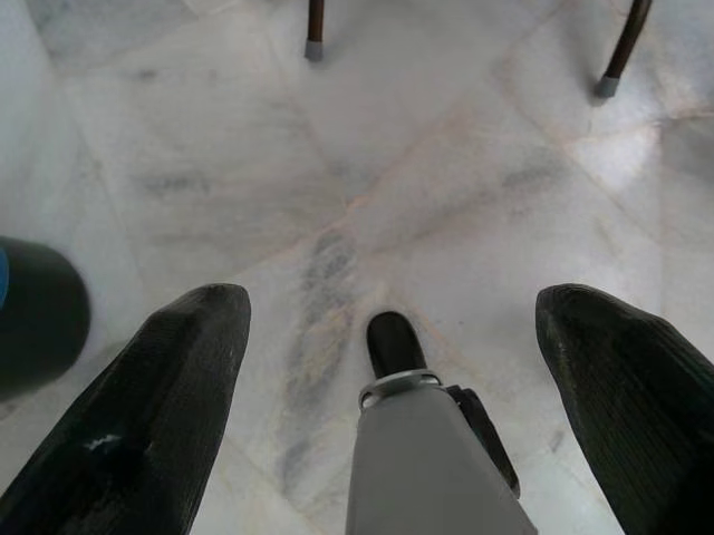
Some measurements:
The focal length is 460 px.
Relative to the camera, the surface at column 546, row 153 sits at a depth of 64 cm.
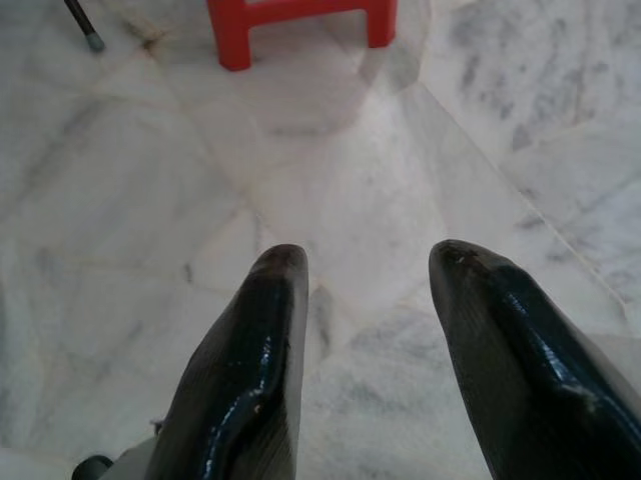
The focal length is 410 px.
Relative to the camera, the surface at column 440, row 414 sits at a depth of 64 cm.
